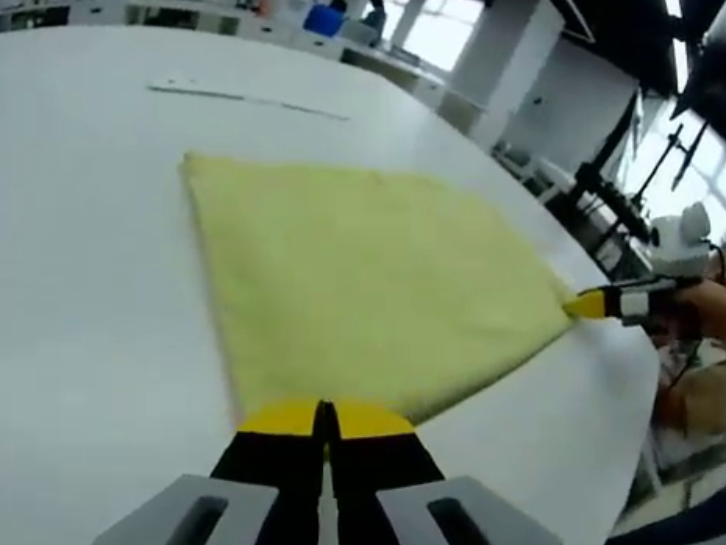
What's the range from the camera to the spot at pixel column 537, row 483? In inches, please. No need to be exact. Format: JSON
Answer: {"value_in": 6}
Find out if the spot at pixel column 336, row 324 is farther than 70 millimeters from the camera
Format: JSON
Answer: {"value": true}
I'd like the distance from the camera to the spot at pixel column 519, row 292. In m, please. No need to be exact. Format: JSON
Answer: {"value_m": 0.29}
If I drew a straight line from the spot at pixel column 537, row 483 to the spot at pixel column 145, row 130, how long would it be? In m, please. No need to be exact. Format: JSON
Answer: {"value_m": 0.39}
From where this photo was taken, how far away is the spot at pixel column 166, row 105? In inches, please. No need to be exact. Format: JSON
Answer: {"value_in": 11}
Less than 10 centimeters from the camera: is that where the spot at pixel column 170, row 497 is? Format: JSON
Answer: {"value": true}
